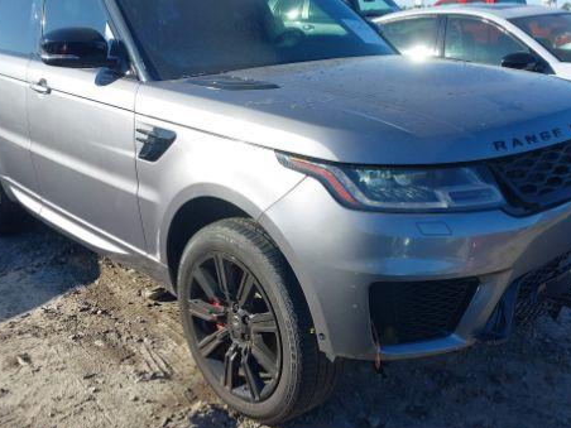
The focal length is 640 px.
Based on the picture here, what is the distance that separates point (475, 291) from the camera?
7.01ft

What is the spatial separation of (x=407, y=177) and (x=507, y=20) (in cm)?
435

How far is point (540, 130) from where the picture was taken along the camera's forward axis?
2.29 meters

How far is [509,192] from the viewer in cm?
214

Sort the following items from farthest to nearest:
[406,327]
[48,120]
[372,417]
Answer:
[48,120] > [372,417] > [406,327]

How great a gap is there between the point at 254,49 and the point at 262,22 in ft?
0.83

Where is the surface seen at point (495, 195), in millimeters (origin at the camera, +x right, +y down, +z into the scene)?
(692, -63, 2096)

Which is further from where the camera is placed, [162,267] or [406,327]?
[162,267]

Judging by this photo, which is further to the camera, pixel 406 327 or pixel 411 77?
pixel 411 77

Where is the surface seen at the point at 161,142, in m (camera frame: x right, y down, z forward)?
(-0.52, -0.30, 2.66)

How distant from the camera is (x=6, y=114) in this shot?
397 centimetres

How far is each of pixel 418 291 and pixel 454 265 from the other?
0.15m

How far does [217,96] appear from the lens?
2518mm

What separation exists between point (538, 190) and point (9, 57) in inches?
129

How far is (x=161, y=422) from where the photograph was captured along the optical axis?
2698 mm

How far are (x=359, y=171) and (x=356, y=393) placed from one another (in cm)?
122

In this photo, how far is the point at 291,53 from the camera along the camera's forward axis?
3256 millimetres

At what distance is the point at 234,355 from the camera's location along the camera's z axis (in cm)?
263

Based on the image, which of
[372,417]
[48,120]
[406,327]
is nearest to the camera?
[406,327]

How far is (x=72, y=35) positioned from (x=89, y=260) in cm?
198

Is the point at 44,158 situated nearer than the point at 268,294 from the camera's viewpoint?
No

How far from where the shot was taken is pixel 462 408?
2746mm

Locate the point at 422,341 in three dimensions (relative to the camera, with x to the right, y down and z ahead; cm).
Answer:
(47, 43, 217)
